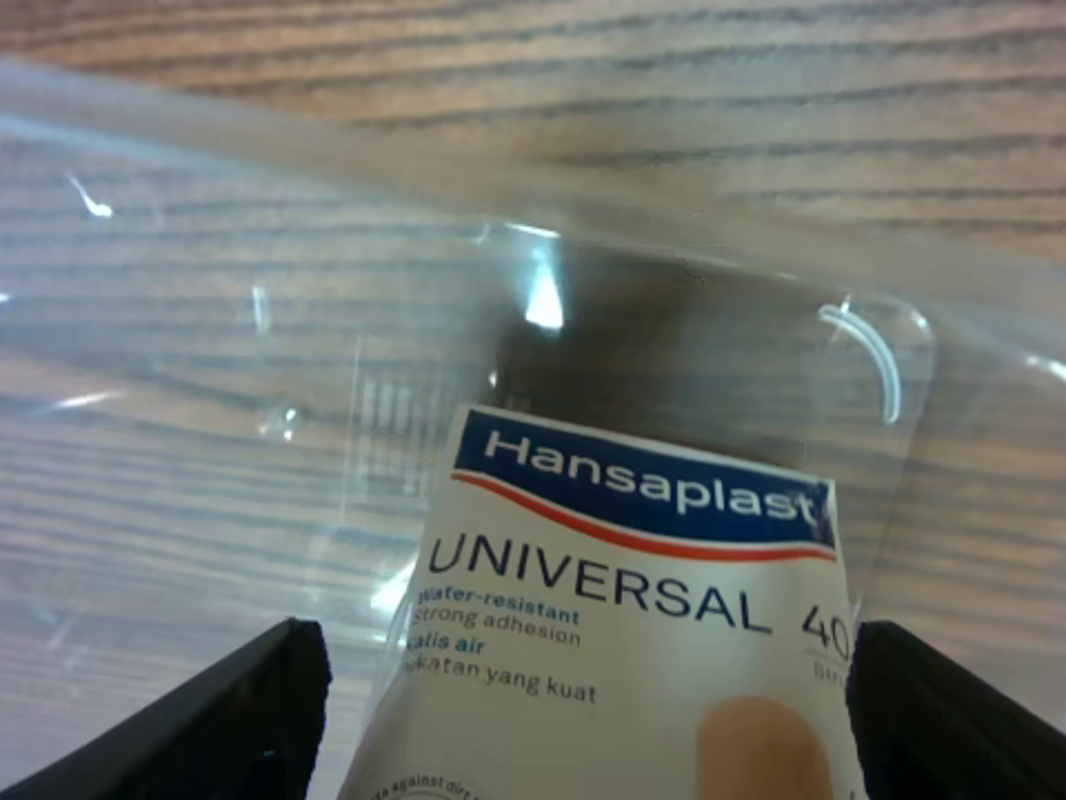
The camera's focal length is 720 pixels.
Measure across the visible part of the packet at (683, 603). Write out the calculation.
Physical size ≈ 7.5 cm
Edges: (405, 603), (847, 603)
Apparent size = 847 - 405 = 442 px
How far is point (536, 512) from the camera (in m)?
0.124
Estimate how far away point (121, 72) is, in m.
0.157
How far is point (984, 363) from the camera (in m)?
0.160
